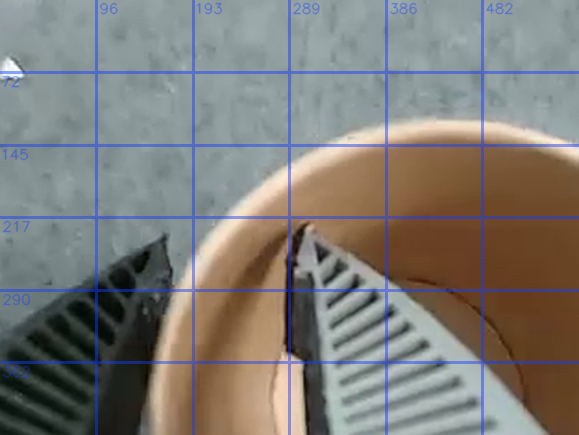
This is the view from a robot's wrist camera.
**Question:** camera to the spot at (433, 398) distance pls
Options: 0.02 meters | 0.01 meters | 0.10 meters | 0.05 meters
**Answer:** 0.10 meters

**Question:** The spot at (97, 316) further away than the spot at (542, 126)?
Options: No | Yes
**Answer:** No

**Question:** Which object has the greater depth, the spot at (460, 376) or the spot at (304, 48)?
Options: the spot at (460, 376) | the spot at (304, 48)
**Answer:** the spot at (304, 48)

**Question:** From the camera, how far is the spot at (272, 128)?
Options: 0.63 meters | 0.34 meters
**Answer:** 0.34 meters

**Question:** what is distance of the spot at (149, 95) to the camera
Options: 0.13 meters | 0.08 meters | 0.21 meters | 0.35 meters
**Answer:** 0.35 meters

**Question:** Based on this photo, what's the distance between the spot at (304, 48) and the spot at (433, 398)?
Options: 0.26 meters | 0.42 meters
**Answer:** 0.26 meters

